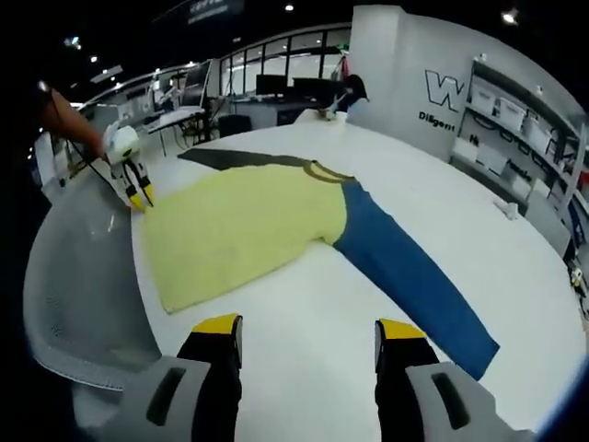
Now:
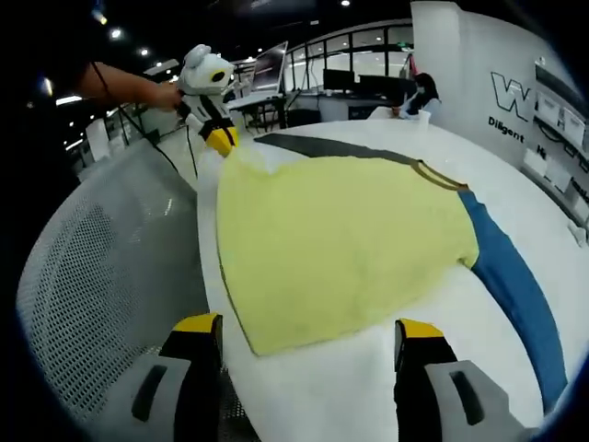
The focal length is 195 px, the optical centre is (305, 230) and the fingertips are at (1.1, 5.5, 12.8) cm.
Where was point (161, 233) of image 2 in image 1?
[107, 243]
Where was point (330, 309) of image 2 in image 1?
[210, 279]
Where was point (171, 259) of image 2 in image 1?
[115, 260]
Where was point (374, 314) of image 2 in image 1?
[239, 281]
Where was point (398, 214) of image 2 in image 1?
[274, 209]
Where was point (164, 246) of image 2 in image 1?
[110, 252]
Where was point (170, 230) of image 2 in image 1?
[113, 240]
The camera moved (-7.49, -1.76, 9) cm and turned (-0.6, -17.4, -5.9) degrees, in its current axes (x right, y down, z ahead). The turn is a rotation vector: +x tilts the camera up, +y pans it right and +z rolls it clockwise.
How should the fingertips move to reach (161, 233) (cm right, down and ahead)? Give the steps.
Match in image 1: (107, 243)
Lens distortion: too large to triangulate
Depth ≈ 19.6 cm
Right of the camera ≈ -18.1 cm
Down from the camera ≈ 0.4 cm
Offset = (right, down, depth) - fingertips = (-18.1, 0.4, 19.6) - (1.1, 5.5, 12.8) = (-19.2, -5.1, 6.8) cm
Between the fingers? no
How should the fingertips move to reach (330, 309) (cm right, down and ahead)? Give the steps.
Match in image 1: (210, 279)
Lens distortion: too large to triangulate
Depth ≈ 15.6 cm
Right of the camera ≈ 2.2 cm
Down from the camera ≈ 6.8 cm
Offset = (right, down, depth) - fingertips = (2.2, 6.8, 15.6) - (1.1, 5.5, 12.8) = (1.1, 1.3, 2.8) cm
Between the fingers? no
